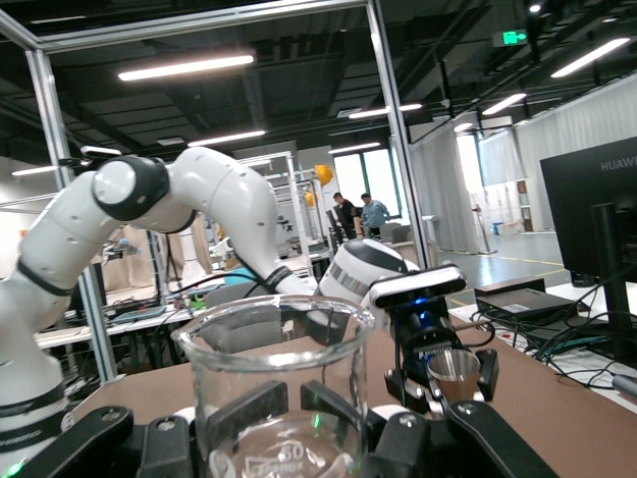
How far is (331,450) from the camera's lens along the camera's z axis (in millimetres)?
91

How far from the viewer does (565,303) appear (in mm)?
1080

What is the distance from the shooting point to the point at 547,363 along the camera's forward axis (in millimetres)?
853

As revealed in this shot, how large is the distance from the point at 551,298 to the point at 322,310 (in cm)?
123.6

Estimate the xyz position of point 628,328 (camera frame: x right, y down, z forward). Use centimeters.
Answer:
(64.1, 18.6, 80.0)

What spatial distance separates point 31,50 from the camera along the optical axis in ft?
4.20

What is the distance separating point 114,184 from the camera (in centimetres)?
54.2

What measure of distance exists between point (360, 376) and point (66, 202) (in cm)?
63.5

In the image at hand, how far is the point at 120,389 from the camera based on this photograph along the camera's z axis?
1233 mm

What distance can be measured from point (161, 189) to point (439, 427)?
529mm

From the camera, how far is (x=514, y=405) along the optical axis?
2.331 ft

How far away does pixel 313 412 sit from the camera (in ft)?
0.31

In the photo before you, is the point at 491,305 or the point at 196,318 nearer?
the point at 196,318

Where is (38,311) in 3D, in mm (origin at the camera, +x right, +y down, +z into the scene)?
(-460, 119, 647)

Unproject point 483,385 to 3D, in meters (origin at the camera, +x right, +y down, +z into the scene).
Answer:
(0.175, 0.156, 0.413)

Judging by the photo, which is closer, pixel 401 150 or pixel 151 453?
pixel 151 453

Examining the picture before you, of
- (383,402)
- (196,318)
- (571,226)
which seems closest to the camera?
(196,318)

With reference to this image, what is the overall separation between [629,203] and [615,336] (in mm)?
282

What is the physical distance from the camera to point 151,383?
4.047ft

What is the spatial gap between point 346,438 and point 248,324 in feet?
0.16

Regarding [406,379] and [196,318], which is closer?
[196,318]

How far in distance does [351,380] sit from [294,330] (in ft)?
0.11

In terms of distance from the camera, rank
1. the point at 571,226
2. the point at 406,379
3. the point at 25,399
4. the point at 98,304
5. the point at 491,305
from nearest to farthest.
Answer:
the point at 406,379
the point at 25,399
the point at 571,226
the point at 491,305
the point at 98,304
